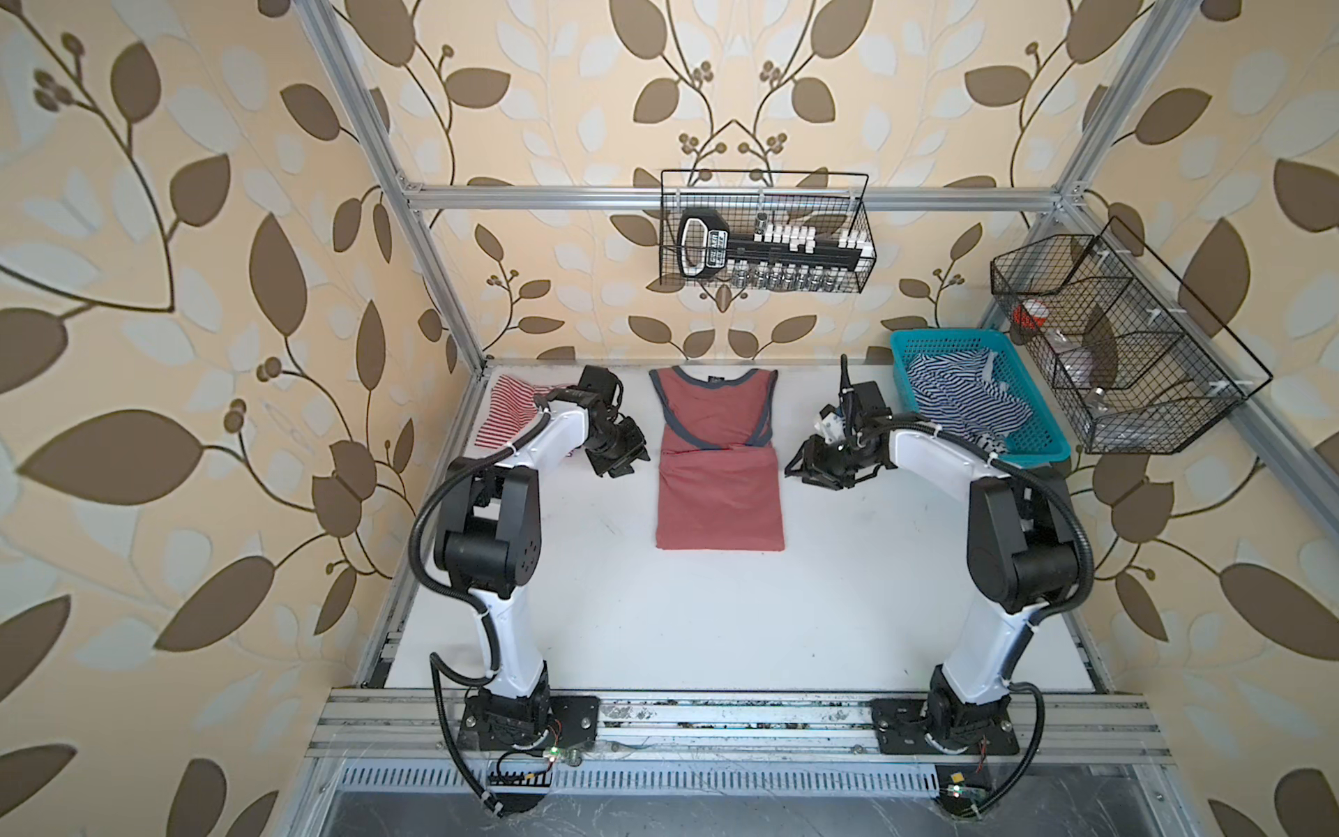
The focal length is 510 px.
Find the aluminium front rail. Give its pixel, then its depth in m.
(404, 725), 0.770 m
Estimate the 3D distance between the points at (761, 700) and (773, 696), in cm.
2.0
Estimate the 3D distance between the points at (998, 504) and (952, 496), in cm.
8.1
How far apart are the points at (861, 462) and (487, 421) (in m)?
0.745
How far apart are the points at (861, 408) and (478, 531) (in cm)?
56.9
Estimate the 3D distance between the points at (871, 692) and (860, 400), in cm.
45.1
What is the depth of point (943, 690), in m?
0.668
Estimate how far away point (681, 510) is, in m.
0.958
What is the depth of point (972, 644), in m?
0.606
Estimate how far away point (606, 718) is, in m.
0.765
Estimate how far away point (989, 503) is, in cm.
51.6
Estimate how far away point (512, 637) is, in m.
0.585
